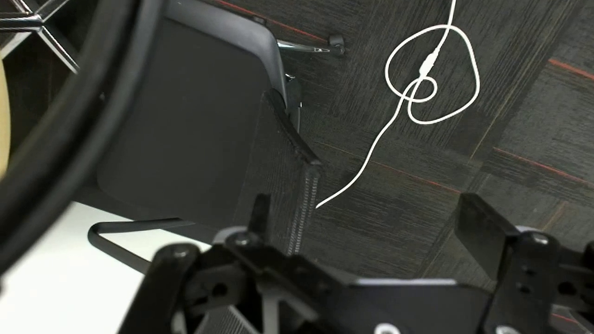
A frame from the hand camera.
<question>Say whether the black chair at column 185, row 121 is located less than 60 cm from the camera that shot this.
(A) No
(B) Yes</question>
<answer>A</answer>
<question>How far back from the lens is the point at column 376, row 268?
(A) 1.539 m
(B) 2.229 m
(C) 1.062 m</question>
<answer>A</answer>
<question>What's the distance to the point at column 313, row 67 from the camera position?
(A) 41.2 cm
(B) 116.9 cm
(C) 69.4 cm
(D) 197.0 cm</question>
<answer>B</answer>
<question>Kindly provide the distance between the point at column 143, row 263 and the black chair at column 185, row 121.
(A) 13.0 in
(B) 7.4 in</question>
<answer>A</answer>
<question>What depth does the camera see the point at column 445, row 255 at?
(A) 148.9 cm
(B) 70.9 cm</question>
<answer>A</answer>
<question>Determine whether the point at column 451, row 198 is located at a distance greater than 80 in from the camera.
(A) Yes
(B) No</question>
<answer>B</answer>
